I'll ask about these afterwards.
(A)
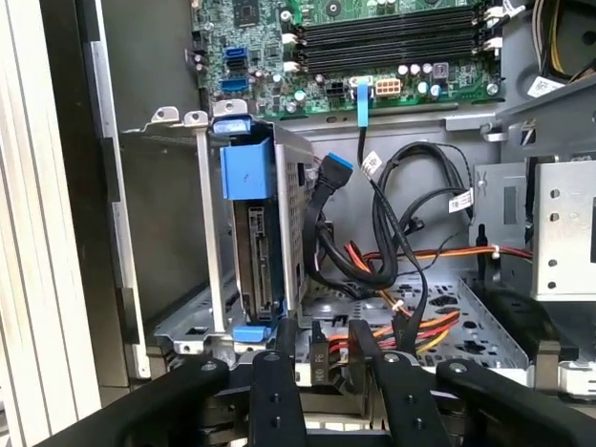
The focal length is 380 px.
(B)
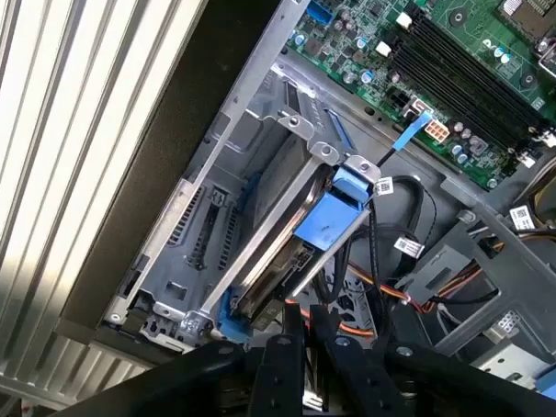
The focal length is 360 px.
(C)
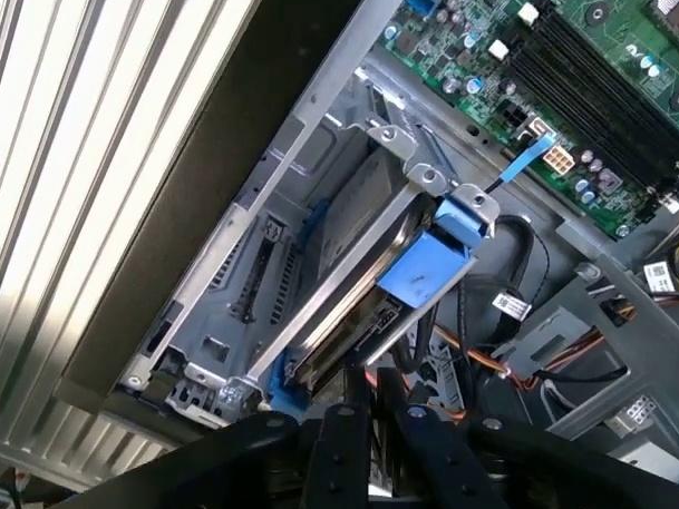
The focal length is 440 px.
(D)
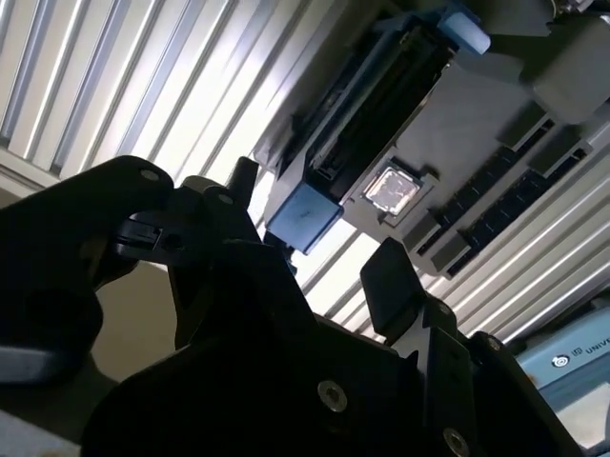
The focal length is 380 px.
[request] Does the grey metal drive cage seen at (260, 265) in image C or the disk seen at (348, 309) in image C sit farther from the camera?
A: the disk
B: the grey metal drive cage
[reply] B
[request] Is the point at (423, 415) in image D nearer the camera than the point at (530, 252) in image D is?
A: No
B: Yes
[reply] B
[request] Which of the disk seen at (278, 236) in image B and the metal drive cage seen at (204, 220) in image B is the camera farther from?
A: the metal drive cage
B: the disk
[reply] A
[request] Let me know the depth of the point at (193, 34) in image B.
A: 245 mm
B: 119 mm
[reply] B
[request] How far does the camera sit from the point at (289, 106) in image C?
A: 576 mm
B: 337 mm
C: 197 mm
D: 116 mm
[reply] D
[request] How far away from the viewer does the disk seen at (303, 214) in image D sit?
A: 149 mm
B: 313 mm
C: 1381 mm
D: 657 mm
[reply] A
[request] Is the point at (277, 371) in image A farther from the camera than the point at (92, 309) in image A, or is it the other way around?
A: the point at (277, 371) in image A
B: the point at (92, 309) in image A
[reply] B
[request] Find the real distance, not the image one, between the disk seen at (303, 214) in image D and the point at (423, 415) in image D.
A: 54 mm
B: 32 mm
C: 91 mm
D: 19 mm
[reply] C
